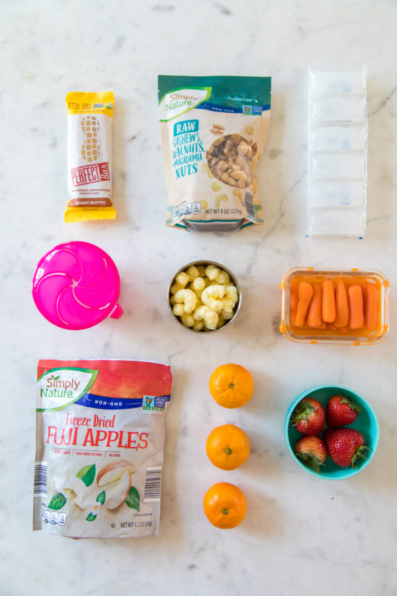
Checking: how far is the teal bowl located at (358, 424) from the glass food container located at (329, 328)? Answer in centimeters. Round it. Digits only. 12
Tell me how far into the scene the spot at (49, 263) sits, measured from the camera. Answer in centimeters. Round it. Digits only. 56
Depth of the teal bowl located at (358, 424) from the viewer? Answer in centimeters. Round it. Digits only. 59
how far away is the pink lid from the camera in this shot
Answer in centimeters. Round it. Digits only. 56
Need depth of the glass food container located at (329, 328) from the camera. Answer in centimeters. Round it. Digits only. 60
For this image, is the spot at (356, 491) less than 100 centimetres away from the camera? Reply YES or NO. YES
depth of the spot at (352, 75)
Answer in centimeters. Round it. Digits only. 61
